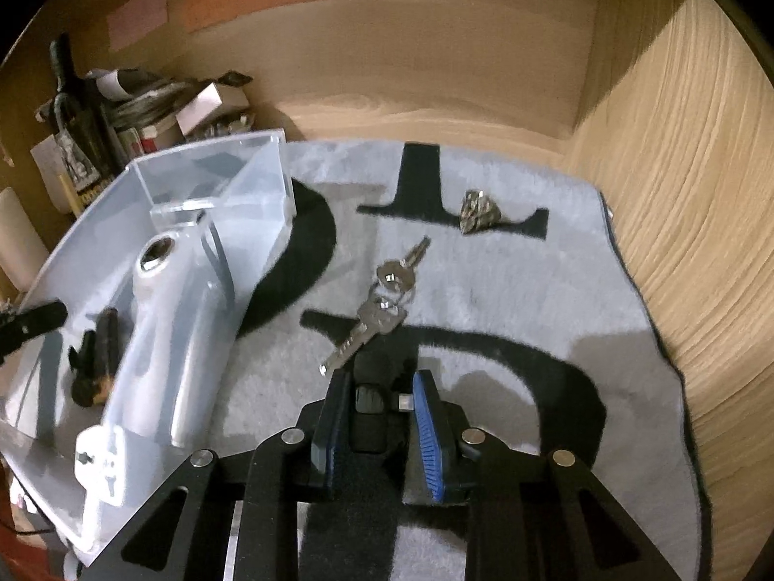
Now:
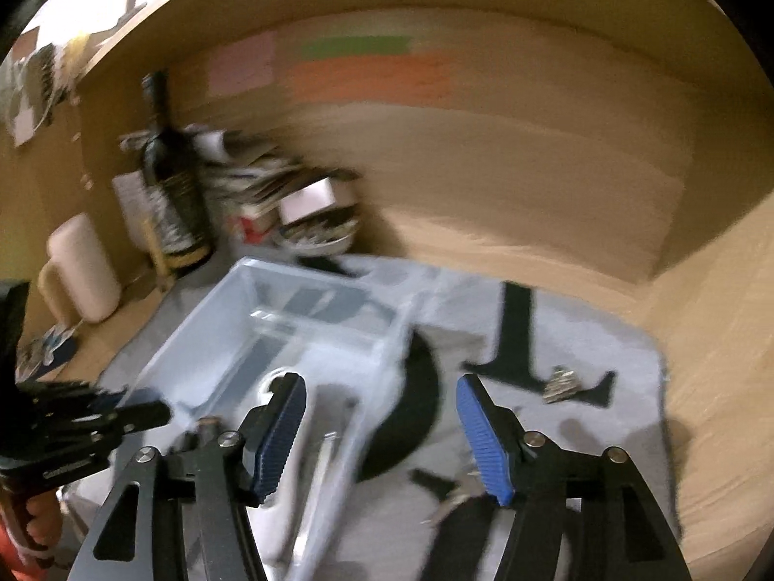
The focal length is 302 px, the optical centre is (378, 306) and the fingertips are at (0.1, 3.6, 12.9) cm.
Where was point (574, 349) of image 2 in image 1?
[491, 188]
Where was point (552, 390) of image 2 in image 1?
[468, 216]
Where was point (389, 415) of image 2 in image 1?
[275, 264]
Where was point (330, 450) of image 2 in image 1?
[212, 314]
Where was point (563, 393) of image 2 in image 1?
[482, 217]
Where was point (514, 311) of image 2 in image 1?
[417, 162]
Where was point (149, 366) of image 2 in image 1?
[43, 270]
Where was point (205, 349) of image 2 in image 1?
[106, 254]
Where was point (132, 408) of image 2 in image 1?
[29, 312]
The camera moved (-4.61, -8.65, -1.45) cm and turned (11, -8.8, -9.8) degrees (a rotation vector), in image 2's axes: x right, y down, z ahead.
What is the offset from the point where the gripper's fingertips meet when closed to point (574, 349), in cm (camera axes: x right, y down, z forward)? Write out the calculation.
Same point in image 1: (491, 188)
Lens distortion: too large to triangulate
Depth by eye ≈ 27.2 cm
Right of the camera ≈ 21.0 cm
Down from the camera ≈ 4.5 cm
From the fingertips = (right, down, depth) - fingertips = (21.0, 4.5, 27.2) - (0.1, 3.6, 12.9) = (20.9, 0.9, 14.3) cm
If I closed now, would that point be between the fingertips? no
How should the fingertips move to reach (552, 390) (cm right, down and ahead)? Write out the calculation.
Same point in image 1: (468, 216)
Lens distortion: too large to triangulate
Depth by eye ≈ 22.9 cm
Right of the camera ≈ 15.4 cm
Down from the camera ≈ 7.4 cm
From the fingertips = (right, down, depth) - fingertips = (15.4, 7.4, 22.9) - (0.1, 3.6, 12.9) = (15.3, 3.8, 10.0) cm
If I closed now, would that point be between the fingertips? no
